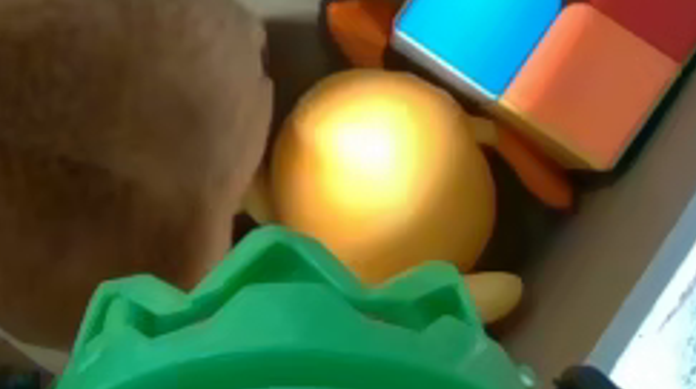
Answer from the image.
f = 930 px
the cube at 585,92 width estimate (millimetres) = 23
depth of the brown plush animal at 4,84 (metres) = 0.151
